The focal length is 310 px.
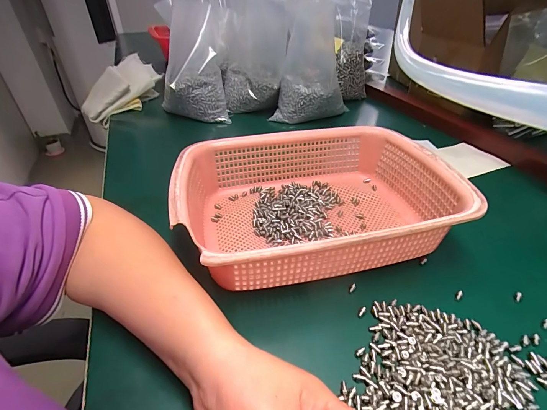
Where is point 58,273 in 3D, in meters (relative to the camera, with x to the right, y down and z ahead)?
(-0.174, 0.056, 0.247)

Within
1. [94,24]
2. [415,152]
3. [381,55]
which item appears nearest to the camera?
[415,152]

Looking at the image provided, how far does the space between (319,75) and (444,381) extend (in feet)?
1.812

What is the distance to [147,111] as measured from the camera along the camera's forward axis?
74.8cm

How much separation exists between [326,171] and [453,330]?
0.258m

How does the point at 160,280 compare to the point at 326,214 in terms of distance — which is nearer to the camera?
the point at 160,280

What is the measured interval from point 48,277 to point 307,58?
23.45 inches

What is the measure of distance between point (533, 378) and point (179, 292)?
0.277 metres

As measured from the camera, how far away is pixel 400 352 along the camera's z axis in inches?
9.69

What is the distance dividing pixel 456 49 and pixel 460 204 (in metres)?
0.430

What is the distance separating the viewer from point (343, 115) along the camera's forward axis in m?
0.675

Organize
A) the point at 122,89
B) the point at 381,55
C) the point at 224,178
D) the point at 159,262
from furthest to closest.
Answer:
the point at 381,55
the point at 122,89
the point at 224,178
the point at 159,262

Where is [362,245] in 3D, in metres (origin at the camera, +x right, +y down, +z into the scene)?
(0.079, 0.036, 0.271)

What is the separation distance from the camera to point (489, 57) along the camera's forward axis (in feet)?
1.763

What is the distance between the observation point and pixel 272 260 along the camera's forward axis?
25.9 cm

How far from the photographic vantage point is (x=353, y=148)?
0.437 metres

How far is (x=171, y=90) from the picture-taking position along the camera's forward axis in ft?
2.019

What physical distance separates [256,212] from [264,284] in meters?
0.120

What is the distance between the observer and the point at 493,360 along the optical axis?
23.9 cm

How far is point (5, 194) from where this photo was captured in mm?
234

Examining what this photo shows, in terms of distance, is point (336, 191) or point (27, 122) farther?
point (27, 122)

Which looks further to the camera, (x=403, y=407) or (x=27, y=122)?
(x=27, y=122)

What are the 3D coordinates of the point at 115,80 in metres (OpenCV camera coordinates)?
(-0.360, -0.283, 0.695)
